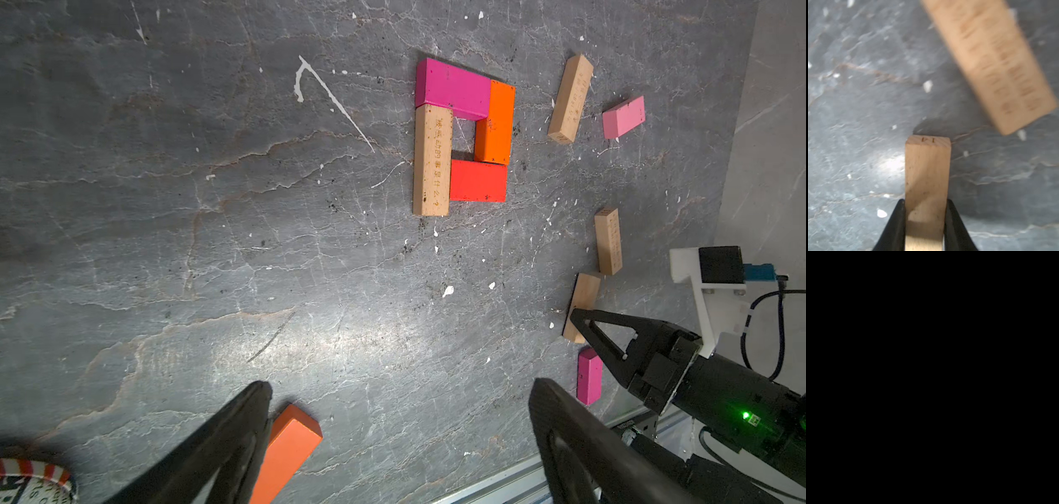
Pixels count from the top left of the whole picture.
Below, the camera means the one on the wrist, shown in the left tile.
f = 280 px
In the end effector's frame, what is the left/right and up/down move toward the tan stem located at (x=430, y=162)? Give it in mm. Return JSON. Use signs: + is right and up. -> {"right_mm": 21, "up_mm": 43}
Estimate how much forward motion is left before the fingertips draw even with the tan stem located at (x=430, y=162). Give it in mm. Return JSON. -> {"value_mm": 149}
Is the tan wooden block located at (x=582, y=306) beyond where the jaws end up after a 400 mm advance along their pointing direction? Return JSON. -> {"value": false}
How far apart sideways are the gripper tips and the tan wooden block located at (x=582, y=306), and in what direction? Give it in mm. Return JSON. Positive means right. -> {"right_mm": 213}
